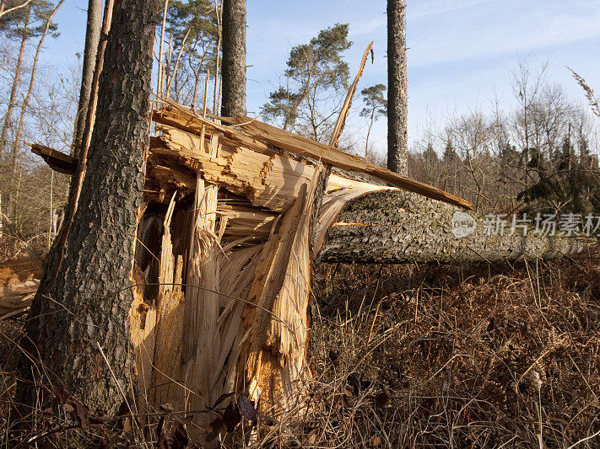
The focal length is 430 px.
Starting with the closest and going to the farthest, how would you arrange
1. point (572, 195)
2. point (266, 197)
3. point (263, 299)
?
point (263, 299)
point (266, 197)
point (572, 195)

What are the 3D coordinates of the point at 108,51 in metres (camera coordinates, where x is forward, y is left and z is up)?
(2.18, 0.98, 0.89)

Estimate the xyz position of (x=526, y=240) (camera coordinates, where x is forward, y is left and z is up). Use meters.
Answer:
(4.61, -2.46, -0.17)

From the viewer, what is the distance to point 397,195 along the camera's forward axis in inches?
149

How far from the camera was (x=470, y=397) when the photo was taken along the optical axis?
2554mm

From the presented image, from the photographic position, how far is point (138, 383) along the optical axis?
2247 mm

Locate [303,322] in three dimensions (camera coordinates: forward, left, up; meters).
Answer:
(2.55, -0.02, -0.59)

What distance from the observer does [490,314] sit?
3.32 meters

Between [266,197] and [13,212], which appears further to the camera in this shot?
[13,212]

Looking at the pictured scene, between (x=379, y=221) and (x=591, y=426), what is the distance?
76.8 inches

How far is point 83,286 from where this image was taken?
205 cm

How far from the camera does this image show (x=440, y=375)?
2769mm

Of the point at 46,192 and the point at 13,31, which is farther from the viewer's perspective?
the point at 13,31

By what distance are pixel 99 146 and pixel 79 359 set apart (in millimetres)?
1041

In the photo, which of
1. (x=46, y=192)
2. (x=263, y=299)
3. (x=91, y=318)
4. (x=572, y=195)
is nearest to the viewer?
(x=91, y=318)

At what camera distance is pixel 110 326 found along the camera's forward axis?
2.08 metres

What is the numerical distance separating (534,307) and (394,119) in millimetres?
4875

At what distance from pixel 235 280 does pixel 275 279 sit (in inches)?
13.5

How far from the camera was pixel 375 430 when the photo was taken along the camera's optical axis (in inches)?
86.7

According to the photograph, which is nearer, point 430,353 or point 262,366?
point 262,366

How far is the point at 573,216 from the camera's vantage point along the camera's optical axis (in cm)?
722

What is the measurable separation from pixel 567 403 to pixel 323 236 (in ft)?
6.02

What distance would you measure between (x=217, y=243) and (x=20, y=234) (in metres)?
4.48
